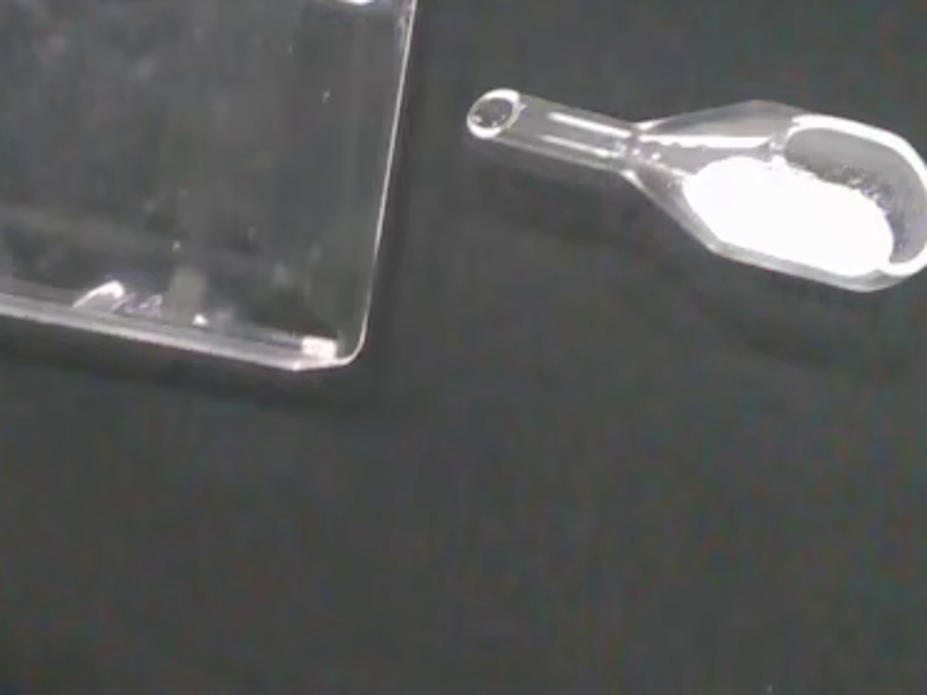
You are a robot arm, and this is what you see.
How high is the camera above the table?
approximately 30.9cm

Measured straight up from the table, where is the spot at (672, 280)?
approximately 0.0cm

